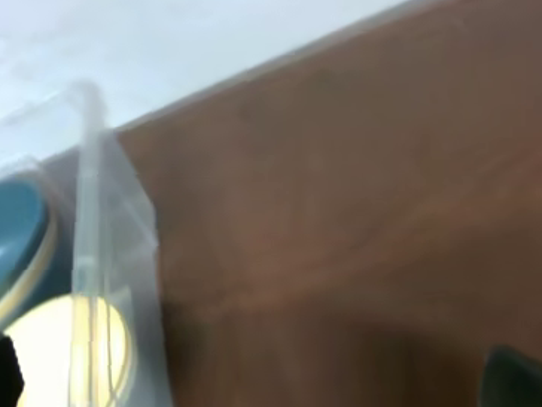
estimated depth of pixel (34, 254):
33 cm.
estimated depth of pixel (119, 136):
62 cm.
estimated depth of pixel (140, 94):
58 cm.
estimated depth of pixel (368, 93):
49 cm.
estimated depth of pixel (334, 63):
56 cm.
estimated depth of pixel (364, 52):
55 cm.
